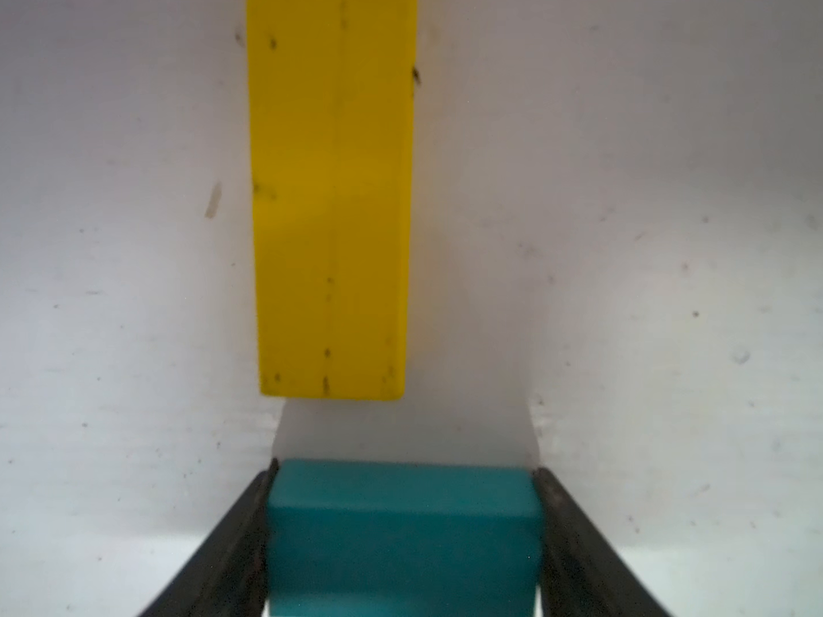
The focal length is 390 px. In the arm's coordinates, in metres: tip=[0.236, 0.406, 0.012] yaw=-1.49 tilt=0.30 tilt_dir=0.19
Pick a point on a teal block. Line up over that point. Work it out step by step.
Teal block: at (402, 530)
Spot straight below the gripper: (397, 490)
Offset right in the picture ≈ 0.002 m
Offset up in the picture ≈ 0.005 m, after correcting for the viewing angle (in raw pixels, the point is below the landing spot)
Picture right, in the arm's axes = (cos(yaw), sin(yaw)) = (cos(-1.49), sin(-1.49)) = (0.081, -0.997)
Picture up, in the arm's axes = (-sin(yaw), cos(yaw)) = (0.997, 0.081)
Move = offset right × picture right + offset up × picture up = 0.002 × (0.081, -0.997) + 0.005 × (0.997, 0.081) = (0.005, -0.002) m
Goal = tip + move = (0.236, 0.406) + (0.005, -0.002) = (0.241, 0.404) m
Length of the move = √(0.005² + (-0.002)²) = 0.005 m
Lined up before the move (within 0.02 m)? 0.005 < 0.02, so yes
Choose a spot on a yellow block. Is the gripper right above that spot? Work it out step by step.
Yellow block: at (332, 166)
Spot straight below the gripper: (397, 490)
Offset right in the picture ≈ -0.011 m
Offset up in the picture ≈ 0.071 m
Picture right, in the arm's axes = (cos(yaw), sin(yaw)) = (cos(-1.49), sin(-1.49)) = (0.081, -0.997)
Picture up, in the arm's axes = (-sin(yaw), cos(yaw)) = (0.997, 0.081)
Move = offset right × picture right + offset up × picture up = -0.011 × (0.081, -0.997) + 0.071 × (0.997, 0.081) = (0.070, 0.017) m
Goal = tip + move = (0.236, 0.406) + (0.070, 0.017) = (0.306, 0.423) m
Length of the move = √(0.070² + 0.017²) = 0.072 m
Lined up (within 0.02 m)? 0.072 ≥ 0.02, so no
